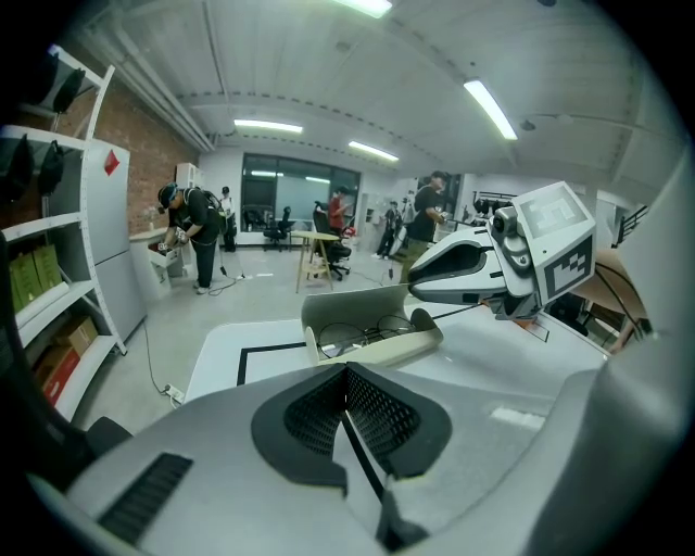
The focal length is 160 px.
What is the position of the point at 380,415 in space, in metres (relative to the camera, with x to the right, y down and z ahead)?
(0.018, 0.071, 0.070)

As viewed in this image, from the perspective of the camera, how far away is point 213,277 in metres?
2.039

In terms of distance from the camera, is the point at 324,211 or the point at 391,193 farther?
the point at 391,193

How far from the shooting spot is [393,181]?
198.66 inches

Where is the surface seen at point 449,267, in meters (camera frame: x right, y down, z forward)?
(0.135, -0.016, 0.195)

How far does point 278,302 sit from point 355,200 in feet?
14.420

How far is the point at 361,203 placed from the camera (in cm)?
478.2

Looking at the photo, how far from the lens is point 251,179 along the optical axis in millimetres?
3592

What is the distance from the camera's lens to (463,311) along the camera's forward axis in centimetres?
30.0

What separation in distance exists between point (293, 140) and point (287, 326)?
16.064 feet

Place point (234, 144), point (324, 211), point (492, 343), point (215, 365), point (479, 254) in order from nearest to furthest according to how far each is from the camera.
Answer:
1. point (215, 365)
2. point (479, 254)
3. point (492, 343)
4. point (324, 211)
5. point (234, 144)

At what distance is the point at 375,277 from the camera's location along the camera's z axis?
2977 millimetres

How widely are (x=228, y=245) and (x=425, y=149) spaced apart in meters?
5.083

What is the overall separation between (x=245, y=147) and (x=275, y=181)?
1.232 meters

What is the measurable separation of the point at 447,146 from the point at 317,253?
11.331 feet

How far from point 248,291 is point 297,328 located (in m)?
2.031

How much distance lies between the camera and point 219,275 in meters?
2.152

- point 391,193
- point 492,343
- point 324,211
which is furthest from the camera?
point 391,193

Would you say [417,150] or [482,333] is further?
[417,150]

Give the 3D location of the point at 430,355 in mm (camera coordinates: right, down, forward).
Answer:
(105, 95, 179)

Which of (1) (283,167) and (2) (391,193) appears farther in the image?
(2) (391,193)

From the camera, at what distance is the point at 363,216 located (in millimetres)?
4764

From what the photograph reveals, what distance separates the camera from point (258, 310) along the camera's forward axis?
1552 mm
